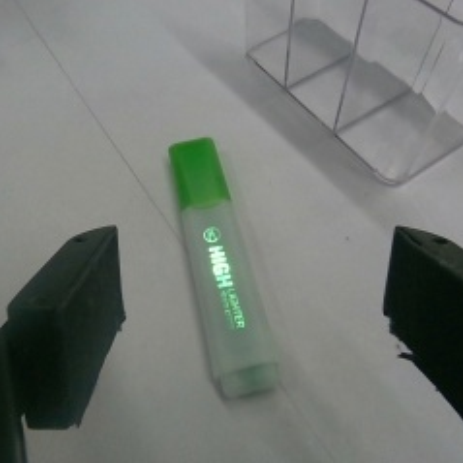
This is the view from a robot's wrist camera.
What does the green cap at (192, 155) measure across in centimeters? Roughly is fine. Write numbers in words.
Answer: Two centimetres.
What does the green marker at (235, 322) measure across in centimeters? Roughly is fine. Write numbers in words.
Answer: Two centimetres.
